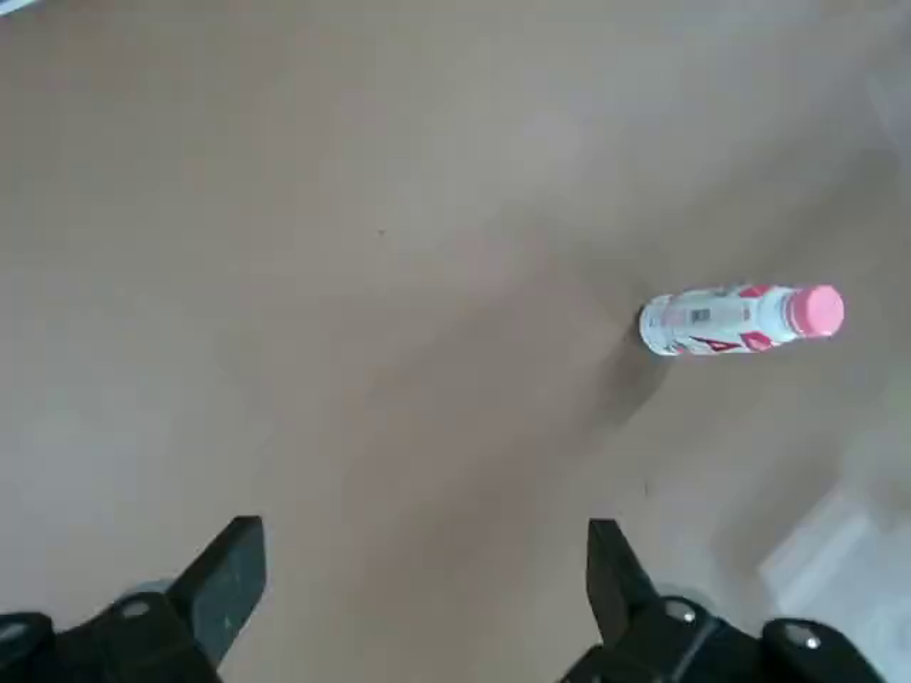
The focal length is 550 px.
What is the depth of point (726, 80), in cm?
65.6
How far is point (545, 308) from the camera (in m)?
0.580
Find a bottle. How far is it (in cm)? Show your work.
Location: (726, 320)
Edges: (638, 325), (844, 313)
Size in the image = √((844 − 638)² + (325 − 313)²) = 206 px
Physical size ≈ 19.8 cm
Depth = focal length × physical size / size in the image = 550 × 19.8 / 206 = 52.9 cm
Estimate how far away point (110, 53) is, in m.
0.461
